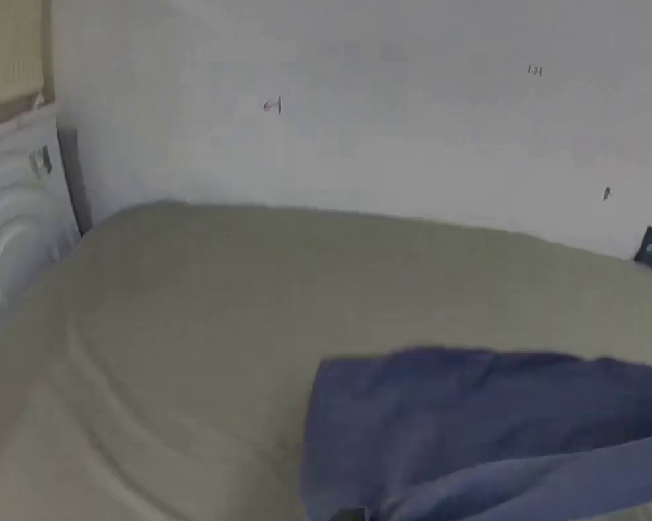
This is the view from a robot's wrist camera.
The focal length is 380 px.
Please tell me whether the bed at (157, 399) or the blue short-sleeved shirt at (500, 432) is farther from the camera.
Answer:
It's the bed.
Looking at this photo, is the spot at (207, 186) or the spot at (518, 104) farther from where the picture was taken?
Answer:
Farther: the spot at (207, 186)
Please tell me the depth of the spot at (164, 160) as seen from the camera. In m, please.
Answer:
The depth is 1.037 meters.
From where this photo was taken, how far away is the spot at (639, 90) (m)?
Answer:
Somewhere near 0.768 meters.
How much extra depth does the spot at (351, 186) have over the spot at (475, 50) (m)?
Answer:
Roughly 0.212 meters farther from the camera.
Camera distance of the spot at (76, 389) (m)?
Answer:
Somewhere near 0.423 meters.
